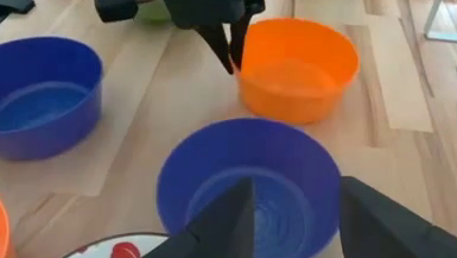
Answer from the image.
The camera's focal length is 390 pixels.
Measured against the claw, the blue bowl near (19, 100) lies left.
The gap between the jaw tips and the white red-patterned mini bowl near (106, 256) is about 0.140 m.
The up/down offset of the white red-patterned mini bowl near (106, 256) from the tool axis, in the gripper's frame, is 0.078 m down.
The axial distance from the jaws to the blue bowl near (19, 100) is 0.237 m.
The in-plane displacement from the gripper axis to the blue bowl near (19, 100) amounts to 0.232 m left and 0.042 m down.
